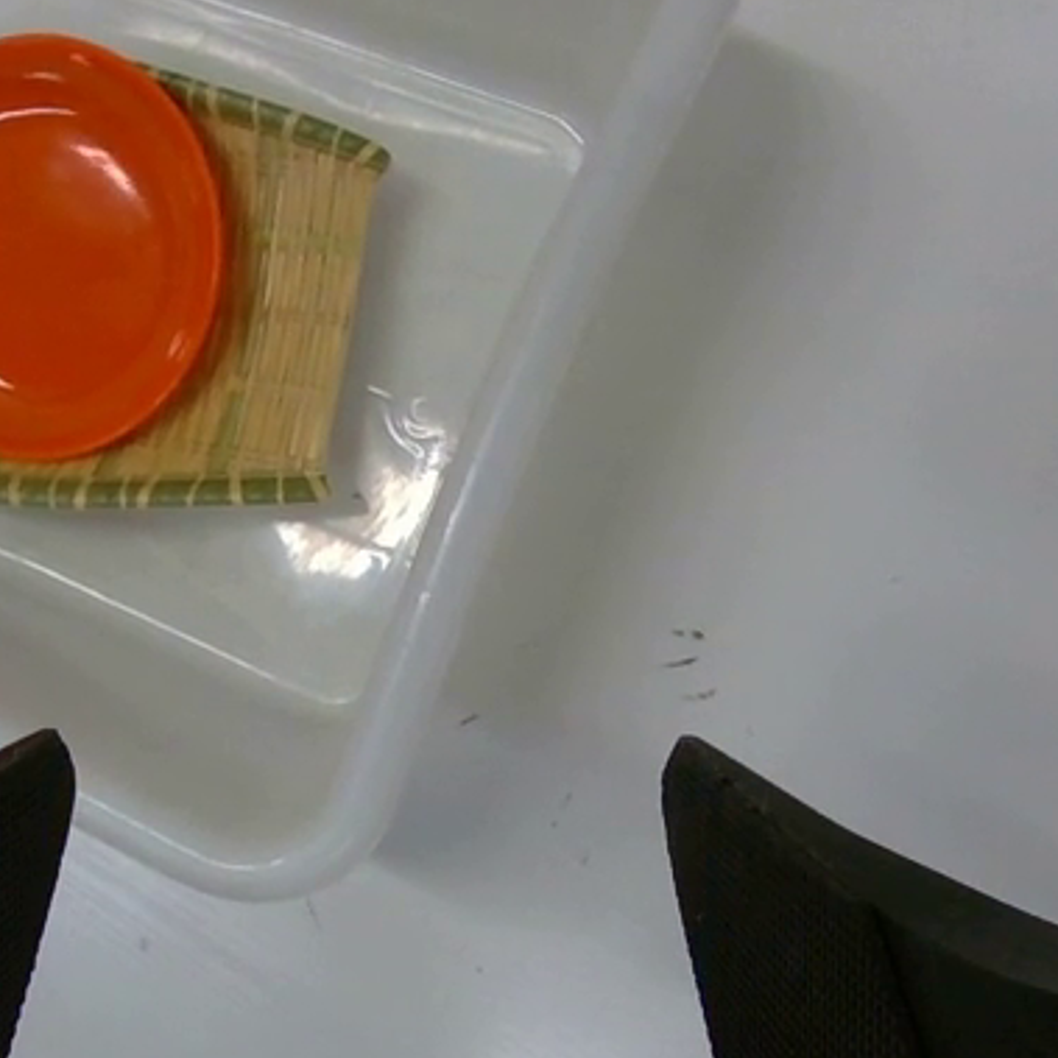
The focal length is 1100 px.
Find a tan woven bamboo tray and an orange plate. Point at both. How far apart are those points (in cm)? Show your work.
Tan woven bamboo tray: pixel (244, 436), depth ≈ 39.6 cm
Orange plate: pixel (37, 207), depth ≈ 40.3 cm
Difference across the image ≈ 11.6 cm
Depth difference = 40.3 - 39.6 = 0.7 cm
Straight-line distance = √(difference across the image² + depth difference²) = √(11.6² + 0.7²) = 11.6 cm
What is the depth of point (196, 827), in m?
0.302
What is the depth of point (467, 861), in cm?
41.7
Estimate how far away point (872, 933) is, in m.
0.083
